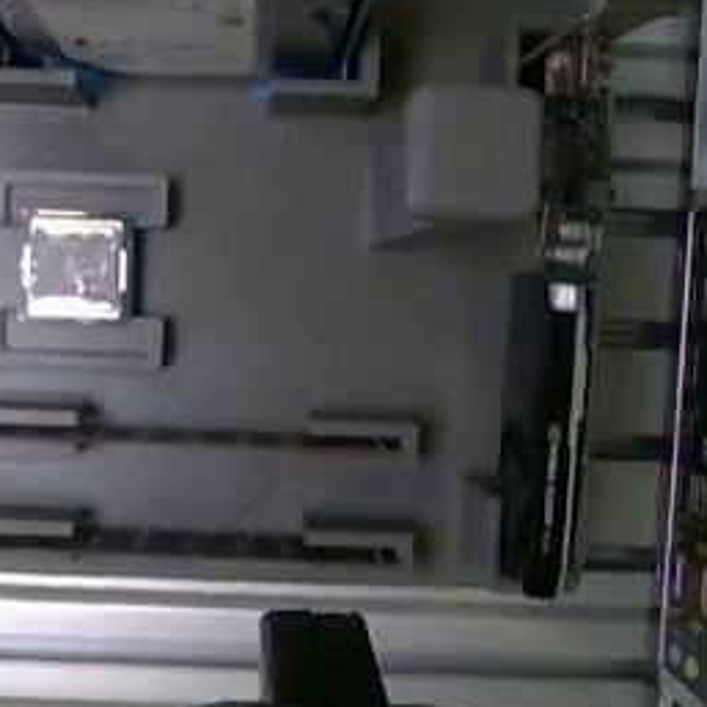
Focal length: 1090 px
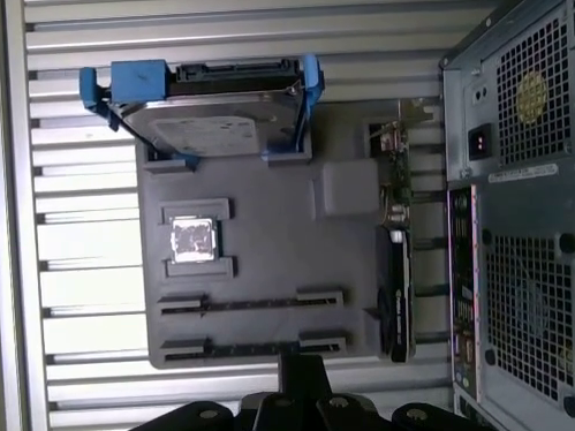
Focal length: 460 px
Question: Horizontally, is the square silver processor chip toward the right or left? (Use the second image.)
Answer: left

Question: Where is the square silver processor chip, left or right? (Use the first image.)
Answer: left

